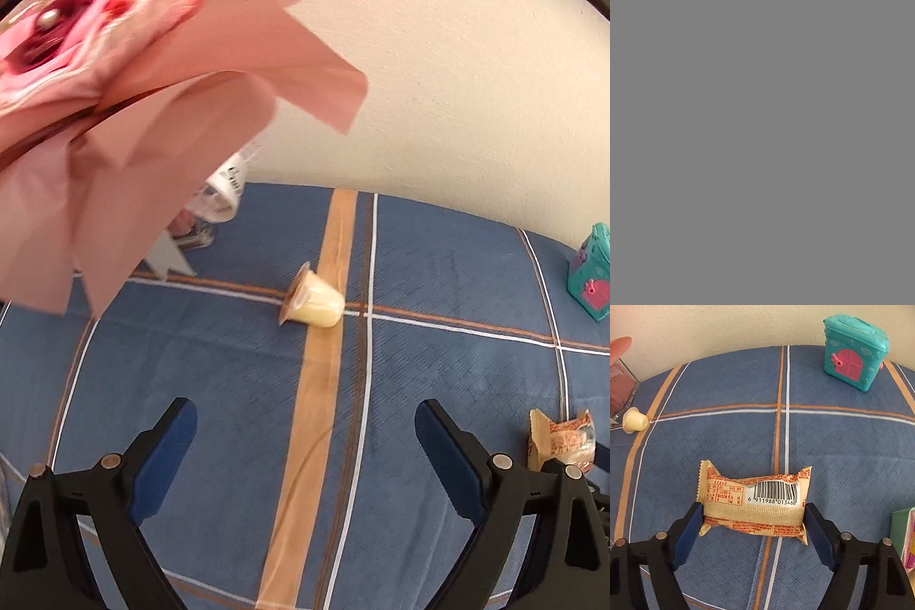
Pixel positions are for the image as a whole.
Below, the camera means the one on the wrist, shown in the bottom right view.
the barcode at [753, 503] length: 4 cm
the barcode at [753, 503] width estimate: 2 cm
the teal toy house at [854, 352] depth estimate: 11 cm
